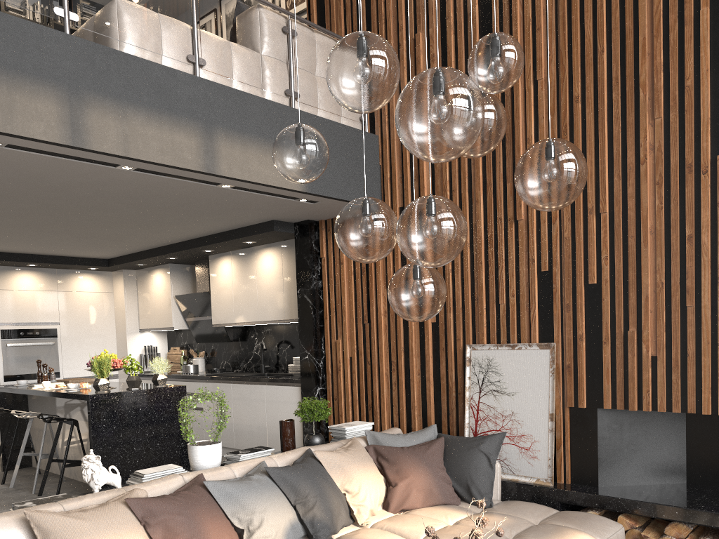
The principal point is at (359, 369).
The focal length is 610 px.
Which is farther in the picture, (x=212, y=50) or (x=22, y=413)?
(x=22, y=413)

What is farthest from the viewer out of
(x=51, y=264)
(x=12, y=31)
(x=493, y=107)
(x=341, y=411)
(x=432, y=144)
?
(x=51, y=264)

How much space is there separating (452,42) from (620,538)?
12.3ft

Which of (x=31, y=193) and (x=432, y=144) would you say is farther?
(x=31, y=193)

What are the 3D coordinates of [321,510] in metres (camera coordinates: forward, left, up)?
(3.57, 0.22, -0.82)

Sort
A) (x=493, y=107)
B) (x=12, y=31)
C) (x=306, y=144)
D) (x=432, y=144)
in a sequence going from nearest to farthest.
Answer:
(x=432, y=144), (x=306, y=144), (x=493, y=107), (x=12, y=31)

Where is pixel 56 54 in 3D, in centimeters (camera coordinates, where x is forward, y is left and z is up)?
(328, 162, 168)

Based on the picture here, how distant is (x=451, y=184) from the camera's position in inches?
189

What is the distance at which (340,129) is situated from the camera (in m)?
4.89

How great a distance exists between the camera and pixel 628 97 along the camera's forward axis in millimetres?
3873

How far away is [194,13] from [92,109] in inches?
43.4

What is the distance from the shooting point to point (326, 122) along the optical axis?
4.77m

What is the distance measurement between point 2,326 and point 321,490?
5.67 metres

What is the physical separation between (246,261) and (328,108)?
2241mm

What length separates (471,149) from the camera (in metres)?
2.24

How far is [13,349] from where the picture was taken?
7487mm

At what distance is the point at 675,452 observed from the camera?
4209 millimetres

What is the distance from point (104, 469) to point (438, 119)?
9.00ft

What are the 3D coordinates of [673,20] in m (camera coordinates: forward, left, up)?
(3.67, -1.87, 2.09)

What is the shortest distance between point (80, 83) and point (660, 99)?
3.38 m

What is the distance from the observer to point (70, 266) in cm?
768

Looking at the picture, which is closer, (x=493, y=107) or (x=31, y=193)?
(x=493, y=107)

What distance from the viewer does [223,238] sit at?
620 centimetres
